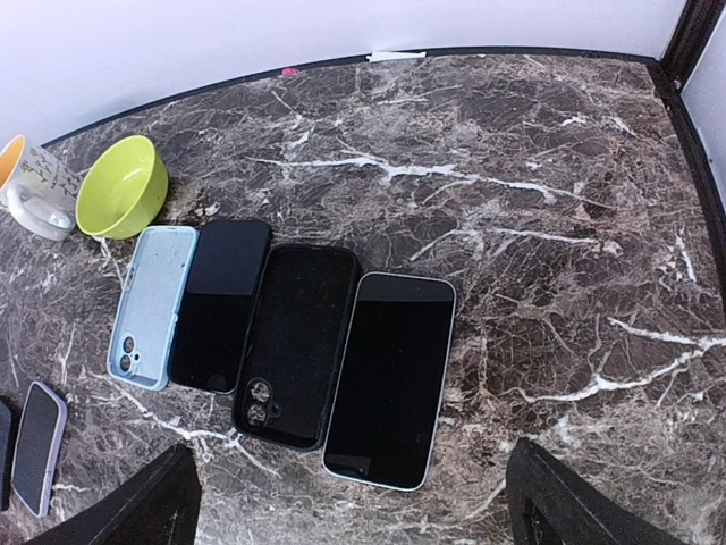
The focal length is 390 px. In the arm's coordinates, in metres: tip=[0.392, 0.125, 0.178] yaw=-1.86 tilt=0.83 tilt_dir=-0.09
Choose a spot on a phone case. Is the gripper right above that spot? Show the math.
Phone case: pixel (142, 337)
Going straight down, the gripper lands at: (405, 436)
Offset right in the picture: about -0.233 m
Offset up in the picture: about 0.074 m
Picture right, in the arm's axes = (cos(yaw), sin(yaw)) = (cos(-1.86), sin(-1.86)) = (-0.285, -0.958)
Picture up, in the arm's axes = (-sin(yaw), cos(yaw)) = (0.958, -0.285)
Move = offset right * picture right + offset up * picture up = -0.233 * (-0.285, -0.958) + 0.074 * (0.958, -0.285) = (0.137, 0.202) m
New position = tip + move = (0.392, 0.125) + (0.137, 0.202) = (0.529, 0.327) m
Distance to move = sqrt(0.137^2 + 0.202^2) = 0.244 m
Lined up (within 0.02 m)? 0.244 >= 0.02, so no
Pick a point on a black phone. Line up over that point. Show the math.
Black phone: pixel (218, 300)
Going straight down, the gripper lands at: (405, 436)
Offset right in the picture: about -0.148 m
Offset up in the picture: about 0.103 m
Picture right, in the arm's axes = (cos(yaw), sin(yaw)) = (cos(-1.86), sin(-1.86)) = (-0.285, -0.958)
Picture up, in the arm's axes = (-sin(yaw), cos(yaw)) = (0.958, -0.285)
Move = offset right * picture right + offset up * picture up = -0.148 * (-0.285, -0.958) + 0.103 * (0.958, -0.285) = (0.141, 0.112) m
New position = tip + move = (0.392, 0.125) + (0.141, 0.112) = (0.533, 0.237) m
Distance to move = sqrt(0.141^2 + 0.112^2) = 0.180 m
Lined up to begin with (within 0.02 m)? 0.180 >= 0.02, so no
